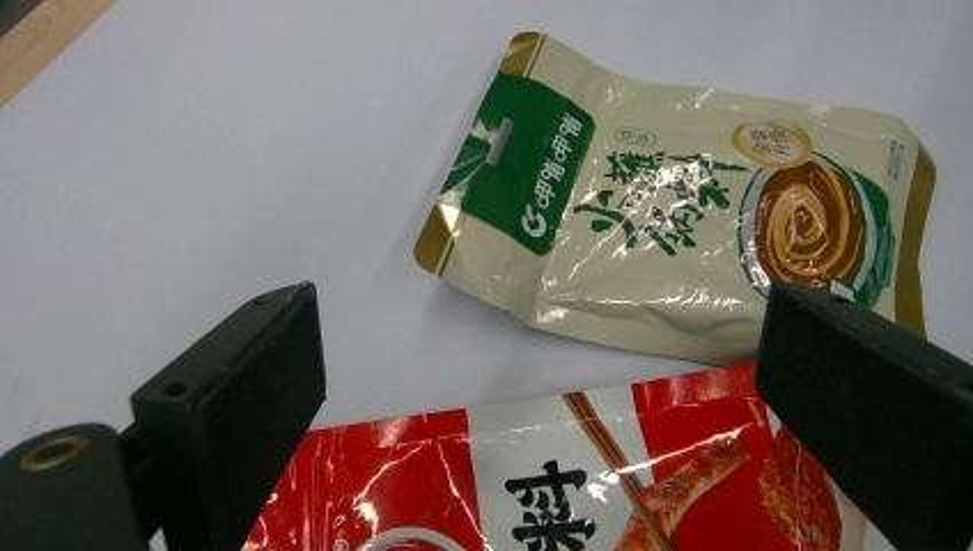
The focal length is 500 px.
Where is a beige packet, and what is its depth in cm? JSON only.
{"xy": [675, 219], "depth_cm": 19.0}
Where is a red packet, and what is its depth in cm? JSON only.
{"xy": [551, 483], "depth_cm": 16.1}
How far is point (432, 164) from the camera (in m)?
0.223
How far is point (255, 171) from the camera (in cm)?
23.3
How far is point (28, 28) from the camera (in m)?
0.319
